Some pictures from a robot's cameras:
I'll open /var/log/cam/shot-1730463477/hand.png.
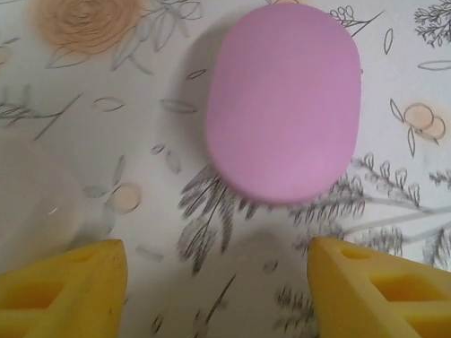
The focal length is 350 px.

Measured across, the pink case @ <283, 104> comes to 42 millimeters.
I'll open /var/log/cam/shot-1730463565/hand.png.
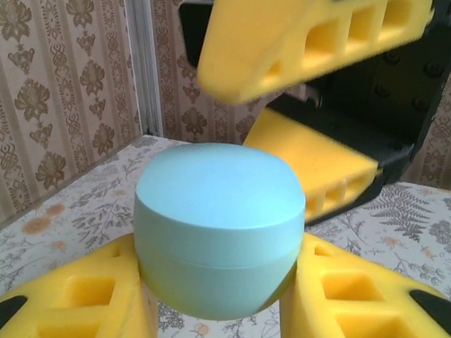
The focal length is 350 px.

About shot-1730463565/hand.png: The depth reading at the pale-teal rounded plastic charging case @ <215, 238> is 64 millimeters.
